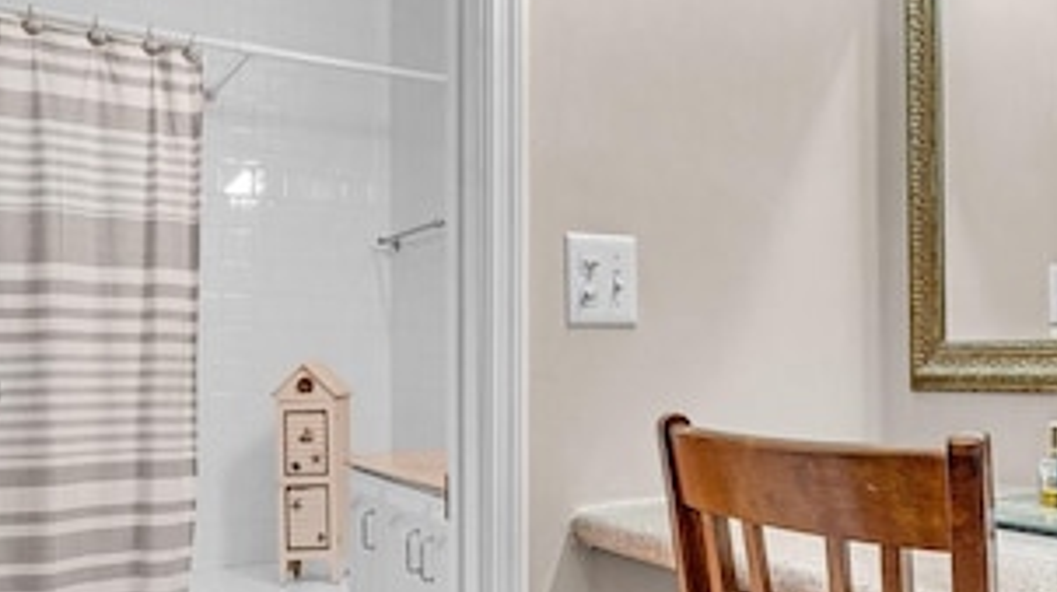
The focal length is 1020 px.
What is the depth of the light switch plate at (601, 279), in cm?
129.4
